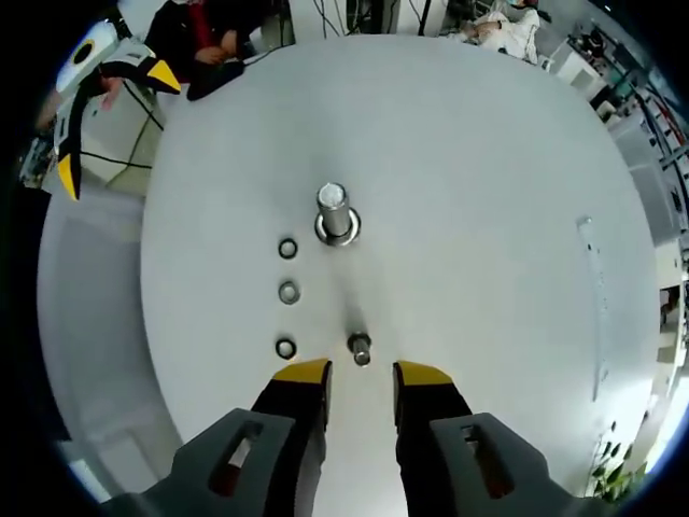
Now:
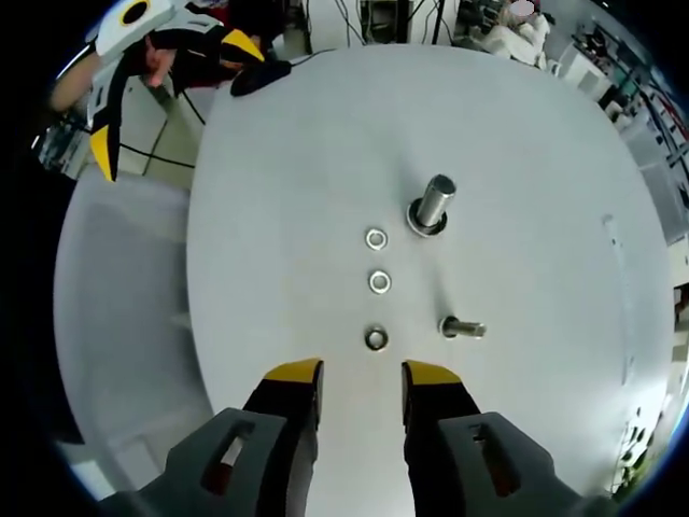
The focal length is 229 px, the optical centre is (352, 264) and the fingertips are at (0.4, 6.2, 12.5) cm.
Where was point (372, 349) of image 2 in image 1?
[283, 357]
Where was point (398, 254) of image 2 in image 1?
[309, 265]
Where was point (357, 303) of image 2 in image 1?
[269, 313]
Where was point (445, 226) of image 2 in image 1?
[354, 236]
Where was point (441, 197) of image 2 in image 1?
[331, 210]
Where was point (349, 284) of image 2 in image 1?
[261, 295]
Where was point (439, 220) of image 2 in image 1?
[347, 229]
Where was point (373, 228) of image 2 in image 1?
[286, 238]
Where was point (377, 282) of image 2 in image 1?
[287, 294]
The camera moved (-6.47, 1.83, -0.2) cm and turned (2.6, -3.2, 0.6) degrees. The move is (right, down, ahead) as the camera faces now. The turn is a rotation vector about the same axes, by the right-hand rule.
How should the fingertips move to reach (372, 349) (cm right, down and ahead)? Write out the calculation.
In image 1: (283, 357)
Lens distortion: too large to triangulate
Depth ≈ 17.7 cm
Right of the camera ≈ 1.6 cm
Down from the camera ≈ 6.9 cm
Offset = (right, down, depth) − fingertips = (1.6, 6.9, 17.7) − (0.4, 6.2, 12.5) = (1.2, 0.7, 5.2) cm
Between the fingers? no
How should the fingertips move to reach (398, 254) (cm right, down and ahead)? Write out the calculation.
In image 1: (309, 265)
Lens distortion: small
Corrected for the turn = (309, 265) rotated by (-2.6, 3.2, -0.6) degrees = (322, 276)
Disparity in x = 322 − 398 = -76 px
Pixels from centre = 322 − 352 = -30 px
Depth = (focal length × move right − pixels from centre × move ahead) / disparity = (229 × (-6.47) − (-30) × (-0.2)) / (-76) = (-1481.63 − 6) / (-76) = -1487.63 / (-76) = 19.6 cm
Right of the camera = (x − centre x) × depth / focal length = (398 − 352) × 19.6 / 229 = 3.9 cm
Down from the camera = (y − centre y) × depth / focal length = (254 − 264) × 19.6 / 229 = -0.9 cm
Offset = (right, down, depth) − fingertips = (3.9, -0.9, 19.6) − (0.4, 6.2, 12.5) = (3.5, -7.1, 7.1) cm
Between the fingers? no
